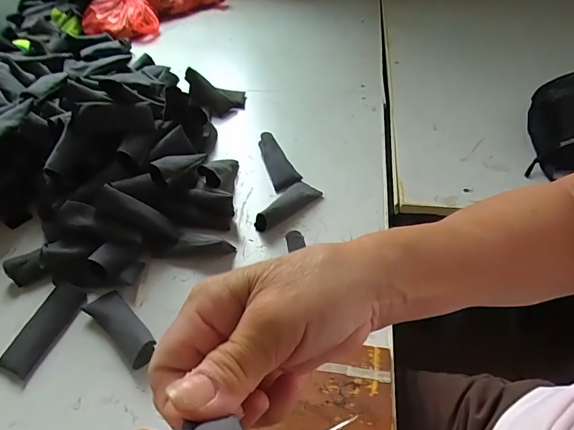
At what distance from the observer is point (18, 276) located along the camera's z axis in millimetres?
509

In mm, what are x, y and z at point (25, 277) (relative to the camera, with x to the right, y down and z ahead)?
(-330, 79, 512)

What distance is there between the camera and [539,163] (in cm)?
58.3

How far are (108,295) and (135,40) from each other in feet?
2.33

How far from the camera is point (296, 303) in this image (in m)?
0.16

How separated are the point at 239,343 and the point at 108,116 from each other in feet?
1.53

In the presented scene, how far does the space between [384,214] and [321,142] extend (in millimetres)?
188

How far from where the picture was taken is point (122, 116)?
0.55m

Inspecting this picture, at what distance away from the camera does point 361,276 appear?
0.602 feet

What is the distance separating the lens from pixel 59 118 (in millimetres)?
548

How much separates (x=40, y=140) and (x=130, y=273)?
22.9 cm

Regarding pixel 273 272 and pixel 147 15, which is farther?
pixel 147 15

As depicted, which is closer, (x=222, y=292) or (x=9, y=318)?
(x=222, y=292)

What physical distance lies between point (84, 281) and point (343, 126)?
18.32 inches

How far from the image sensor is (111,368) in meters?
0.43

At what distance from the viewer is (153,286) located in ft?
1.65

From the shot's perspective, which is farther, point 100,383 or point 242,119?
point 242,119

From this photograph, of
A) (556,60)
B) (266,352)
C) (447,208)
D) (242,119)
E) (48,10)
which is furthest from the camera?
(556,60)

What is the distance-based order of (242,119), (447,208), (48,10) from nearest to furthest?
(447,208)
(242,119)
(48,10)

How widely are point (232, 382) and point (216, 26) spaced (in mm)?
1048

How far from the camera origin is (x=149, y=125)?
57.0cm

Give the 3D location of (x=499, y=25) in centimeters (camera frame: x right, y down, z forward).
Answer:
(52.5, -46.6, 100.1)

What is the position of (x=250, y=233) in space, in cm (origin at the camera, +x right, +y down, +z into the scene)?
(-5.0, 2.5, 55.1)
